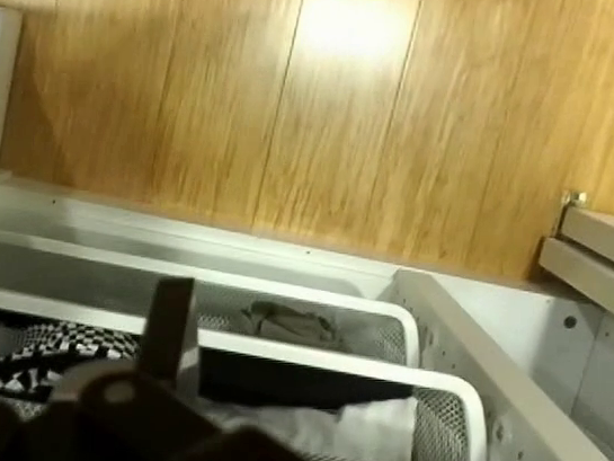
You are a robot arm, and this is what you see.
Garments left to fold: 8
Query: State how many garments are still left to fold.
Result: 8 garments
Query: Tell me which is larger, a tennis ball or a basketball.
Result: A basketball
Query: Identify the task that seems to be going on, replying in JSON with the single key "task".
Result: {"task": "reaching into an open pull-out basket of fabric items"}
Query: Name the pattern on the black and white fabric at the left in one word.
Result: Checkered
Query: Measure the straight-line distance from point [373, 135] to the closet divider at [495, 379]. Report lengths in inches. Tell me briefly.
Result: 17 inches or so.
Query: What is the depth value of the closet divider at [495, 379], in inches? Tell me briefly.
Result: Close to 24 inches.
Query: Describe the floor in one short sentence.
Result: The floor is made of shiny, light brown wooden planks.
